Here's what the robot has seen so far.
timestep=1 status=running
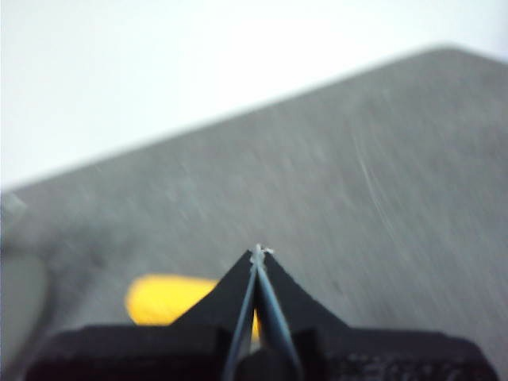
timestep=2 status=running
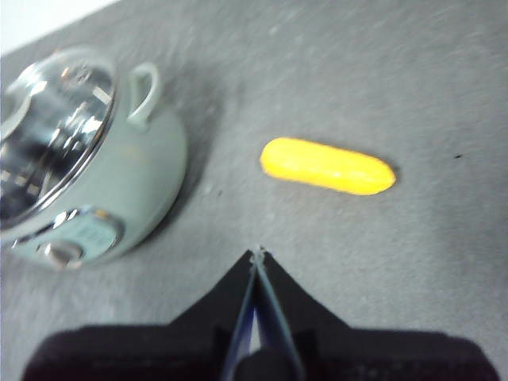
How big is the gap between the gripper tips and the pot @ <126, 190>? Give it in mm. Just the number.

267

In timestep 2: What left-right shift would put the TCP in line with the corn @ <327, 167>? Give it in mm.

64 to the right

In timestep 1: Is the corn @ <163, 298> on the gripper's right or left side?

left

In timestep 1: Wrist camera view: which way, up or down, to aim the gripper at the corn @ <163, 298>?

down

